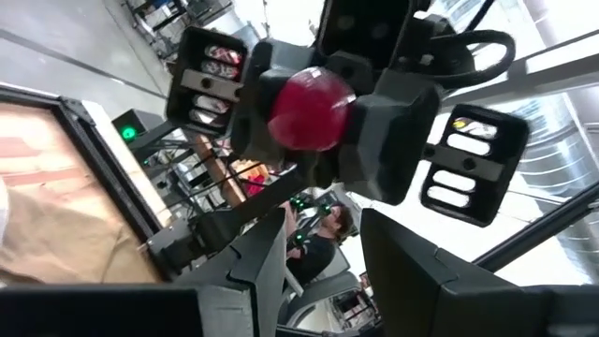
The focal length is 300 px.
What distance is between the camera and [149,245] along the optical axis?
23.21 inches

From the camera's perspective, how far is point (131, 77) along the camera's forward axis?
3.97 meters

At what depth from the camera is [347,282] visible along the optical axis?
2257mm

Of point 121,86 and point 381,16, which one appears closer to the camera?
point 381,16

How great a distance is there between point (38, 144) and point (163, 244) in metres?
0.28

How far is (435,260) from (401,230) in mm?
18

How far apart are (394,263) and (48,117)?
2.301 feet

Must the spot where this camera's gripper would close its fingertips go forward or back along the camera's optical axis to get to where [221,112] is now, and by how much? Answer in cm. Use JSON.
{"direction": "forward", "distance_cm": 5.6}

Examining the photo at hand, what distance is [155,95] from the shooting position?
4.49m

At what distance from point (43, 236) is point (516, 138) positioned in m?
0.53

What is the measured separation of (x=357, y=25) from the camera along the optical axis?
17.2cm

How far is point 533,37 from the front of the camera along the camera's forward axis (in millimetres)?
1843

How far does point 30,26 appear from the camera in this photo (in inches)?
99.43

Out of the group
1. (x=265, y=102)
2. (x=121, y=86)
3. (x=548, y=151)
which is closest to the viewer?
(x=265, y=102)

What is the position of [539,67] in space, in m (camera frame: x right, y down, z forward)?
(1.008, -0.437, 1.270)

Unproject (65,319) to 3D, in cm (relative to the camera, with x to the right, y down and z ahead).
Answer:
(-2.8, 1.8, 3.6)

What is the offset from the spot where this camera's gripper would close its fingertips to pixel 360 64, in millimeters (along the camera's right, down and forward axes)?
(21, -75, 49)

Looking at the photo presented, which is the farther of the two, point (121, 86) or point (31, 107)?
point (121, 86)

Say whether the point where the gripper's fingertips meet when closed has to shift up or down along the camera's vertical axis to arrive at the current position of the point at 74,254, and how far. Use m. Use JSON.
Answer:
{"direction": "down", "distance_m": 0.098}

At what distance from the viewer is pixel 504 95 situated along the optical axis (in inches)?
62.81

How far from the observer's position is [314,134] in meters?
0.09

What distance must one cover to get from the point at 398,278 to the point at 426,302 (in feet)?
0.04

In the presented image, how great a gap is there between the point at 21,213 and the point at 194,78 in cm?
40.1

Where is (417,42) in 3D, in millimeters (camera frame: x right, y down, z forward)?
(69, -76, 178)

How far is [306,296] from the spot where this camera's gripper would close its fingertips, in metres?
2.36

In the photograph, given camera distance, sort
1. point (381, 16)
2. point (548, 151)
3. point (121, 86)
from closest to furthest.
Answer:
1. point (381, 16)
2. point (548, 151)
3. point (121, 86)

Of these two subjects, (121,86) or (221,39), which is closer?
(221,39)
